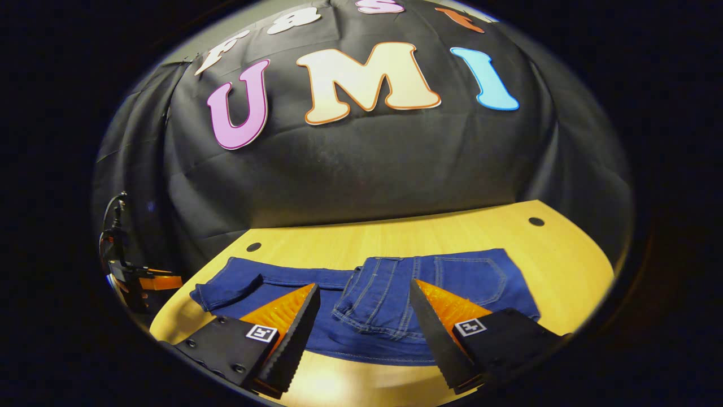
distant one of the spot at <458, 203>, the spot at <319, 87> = The spot at <458, 203>.
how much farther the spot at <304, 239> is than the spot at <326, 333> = 32.0 cm.
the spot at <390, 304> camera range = 24.6 cm.
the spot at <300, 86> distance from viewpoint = 39.0 cm.
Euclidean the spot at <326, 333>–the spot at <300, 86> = 66.8 cm.
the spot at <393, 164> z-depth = 47.7 cm.
